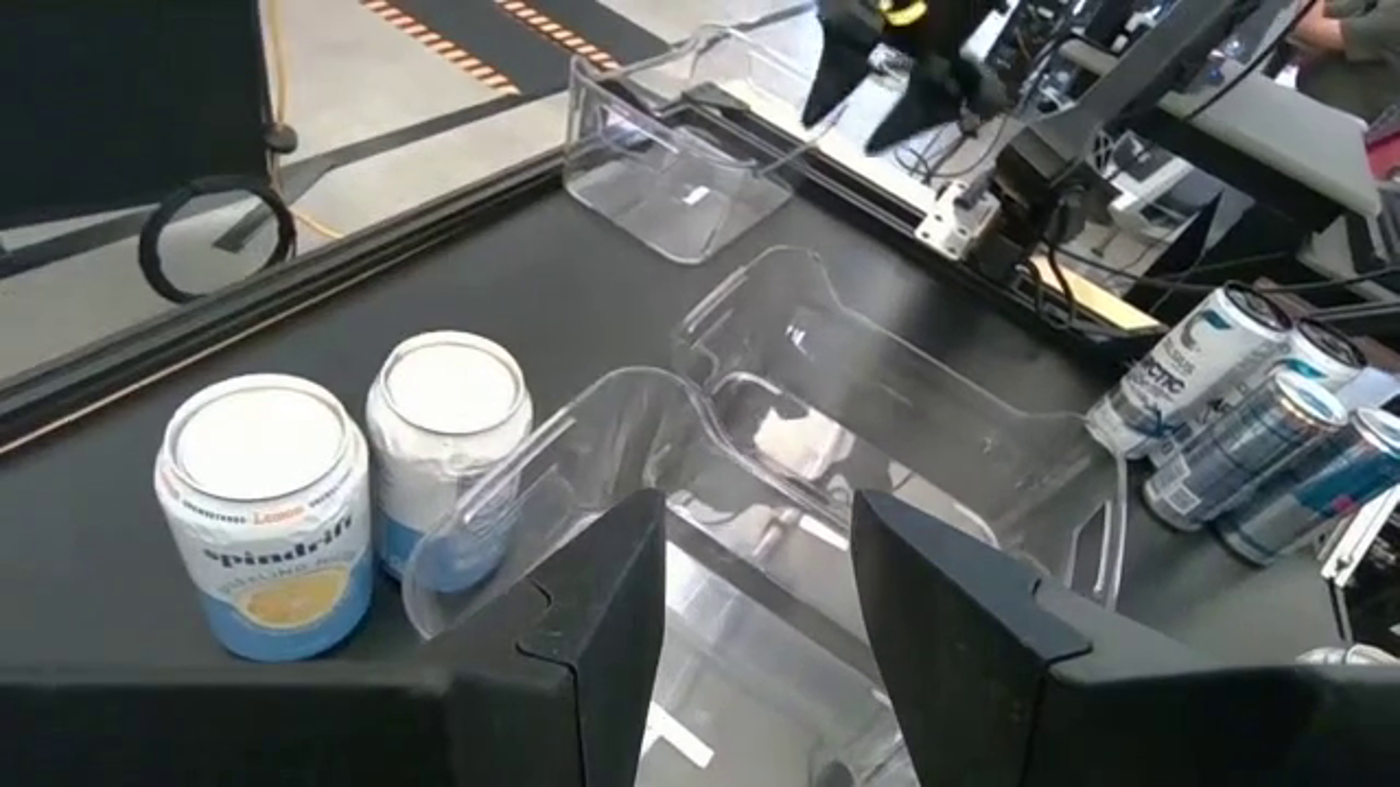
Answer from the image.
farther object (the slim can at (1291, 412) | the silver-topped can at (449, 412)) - The slim can.
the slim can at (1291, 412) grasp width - 5.0 cm.
